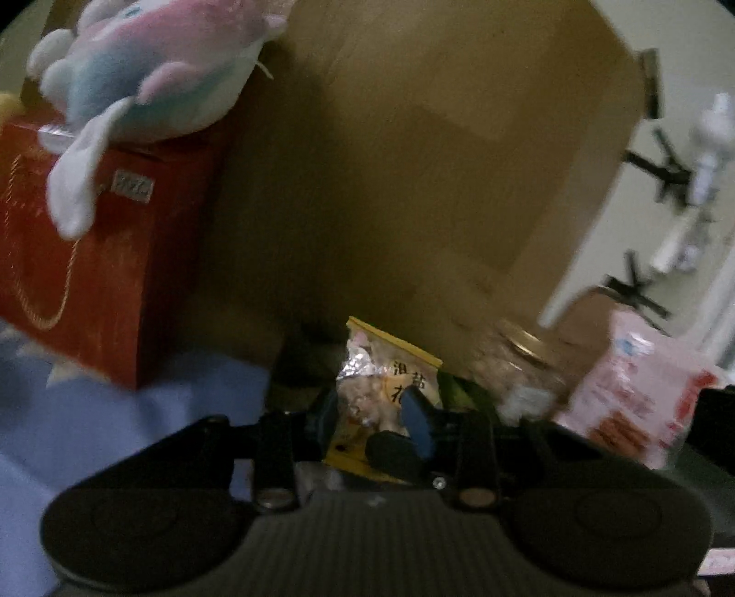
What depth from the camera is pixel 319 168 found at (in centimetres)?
28.9

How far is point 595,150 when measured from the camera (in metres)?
0.297

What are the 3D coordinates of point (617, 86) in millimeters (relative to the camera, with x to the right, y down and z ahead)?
(280, -265, 254)

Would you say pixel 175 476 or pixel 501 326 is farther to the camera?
pixel 501 326

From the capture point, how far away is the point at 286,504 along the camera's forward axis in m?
0.060

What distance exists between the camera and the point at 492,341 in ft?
1.231

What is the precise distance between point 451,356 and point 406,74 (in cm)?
31.7

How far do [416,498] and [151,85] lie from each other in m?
0.222

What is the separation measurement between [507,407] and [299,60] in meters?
0.392

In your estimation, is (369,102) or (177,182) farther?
(369,102)

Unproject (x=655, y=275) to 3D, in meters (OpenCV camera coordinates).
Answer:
(0.421, -0.060, 0.388)

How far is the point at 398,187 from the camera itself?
305mm

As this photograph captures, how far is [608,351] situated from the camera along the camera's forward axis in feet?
1.312

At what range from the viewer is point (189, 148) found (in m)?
0.220

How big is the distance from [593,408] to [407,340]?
0.290 m

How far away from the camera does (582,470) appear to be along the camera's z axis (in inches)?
2.37

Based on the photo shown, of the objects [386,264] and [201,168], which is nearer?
[201,168]
